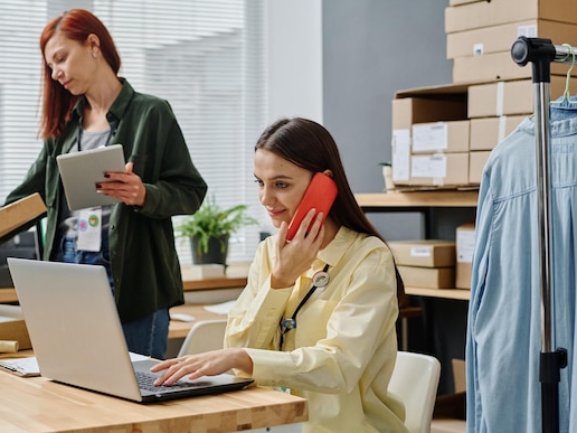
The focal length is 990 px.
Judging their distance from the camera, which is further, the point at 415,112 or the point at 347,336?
the point at 415,112

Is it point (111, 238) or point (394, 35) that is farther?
point (394, 35)

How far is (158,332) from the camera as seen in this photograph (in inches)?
106

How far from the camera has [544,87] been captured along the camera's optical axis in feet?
6.05

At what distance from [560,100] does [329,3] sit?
2.61m

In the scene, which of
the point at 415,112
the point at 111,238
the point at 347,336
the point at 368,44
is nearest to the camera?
the point at 347,336

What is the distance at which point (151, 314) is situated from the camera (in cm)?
267

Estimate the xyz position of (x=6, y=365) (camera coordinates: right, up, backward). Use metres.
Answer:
(-0.58, -0.31, -2.03)

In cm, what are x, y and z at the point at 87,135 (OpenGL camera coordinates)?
(-56, 22, -275)

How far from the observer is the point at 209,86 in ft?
15.7

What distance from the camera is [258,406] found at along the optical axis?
62.8 inches

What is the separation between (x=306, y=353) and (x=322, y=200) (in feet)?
1.16

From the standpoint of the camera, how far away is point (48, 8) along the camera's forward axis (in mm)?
4349

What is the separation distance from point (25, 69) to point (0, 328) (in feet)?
7.24

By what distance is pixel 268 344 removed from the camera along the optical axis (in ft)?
6.75

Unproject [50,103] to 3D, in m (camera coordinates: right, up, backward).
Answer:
(-0.67, 0.32, -2.80)

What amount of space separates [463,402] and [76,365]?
2.08 m

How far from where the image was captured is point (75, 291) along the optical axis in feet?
5.41

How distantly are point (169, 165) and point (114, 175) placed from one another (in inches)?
11.9

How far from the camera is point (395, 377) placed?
7.23 ft

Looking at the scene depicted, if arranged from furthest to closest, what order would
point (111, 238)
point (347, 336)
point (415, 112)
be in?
point (415, 112) > point (111, 238) > point (347, 336)

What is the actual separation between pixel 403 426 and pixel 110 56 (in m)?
1.37
